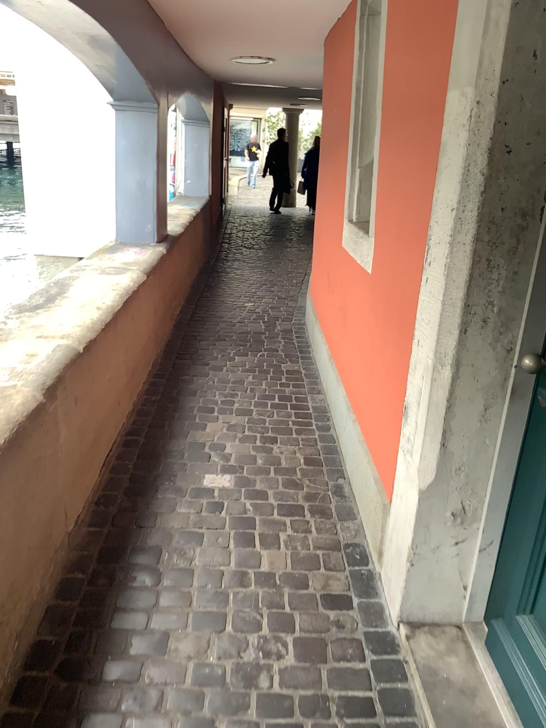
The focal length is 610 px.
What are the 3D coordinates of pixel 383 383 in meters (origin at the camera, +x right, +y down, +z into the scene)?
(0.40, 0.10, 2.16)

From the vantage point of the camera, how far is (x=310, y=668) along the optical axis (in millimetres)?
1622

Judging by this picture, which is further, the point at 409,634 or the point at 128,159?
the point at 128,159

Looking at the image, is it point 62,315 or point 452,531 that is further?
point 62,315

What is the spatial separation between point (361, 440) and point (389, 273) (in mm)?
651

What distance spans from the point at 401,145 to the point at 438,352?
0.76m

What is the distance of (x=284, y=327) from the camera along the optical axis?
4523 mm

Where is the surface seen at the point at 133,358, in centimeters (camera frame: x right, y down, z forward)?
(-67, 1, 295)

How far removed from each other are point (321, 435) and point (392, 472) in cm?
82

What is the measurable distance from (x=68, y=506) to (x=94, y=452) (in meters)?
0.30

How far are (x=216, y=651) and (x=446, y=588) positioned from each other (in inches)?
26.2

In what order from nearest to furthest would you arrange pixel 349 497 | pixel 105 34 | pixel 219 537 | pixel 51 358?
pixel 51 358
pixel 219 537
pixel 349 497
pixel 105 34

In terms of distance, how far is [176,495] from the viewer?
2.36 metres

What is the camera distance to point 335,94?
3.64 m

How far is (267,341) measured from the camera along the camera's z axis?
13.8 feet

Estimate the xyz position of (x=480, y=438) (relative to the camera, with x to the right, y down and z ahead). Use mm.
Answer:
(539, 211, 1564)

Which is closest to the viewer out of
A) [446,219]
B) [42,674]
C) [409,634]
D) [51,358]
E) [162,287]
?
[446,219]

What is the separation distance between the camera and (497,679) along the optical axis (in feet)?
5.08

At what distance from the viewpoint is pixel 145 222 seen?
4020 mm

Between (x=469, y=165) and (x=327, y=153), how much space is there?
2.69 metres

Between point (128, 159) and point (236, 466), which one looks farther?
point (128, 159)

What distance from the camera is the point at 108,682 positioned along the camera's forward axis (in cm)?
155

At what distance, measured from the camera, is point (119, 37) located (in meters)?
2.71
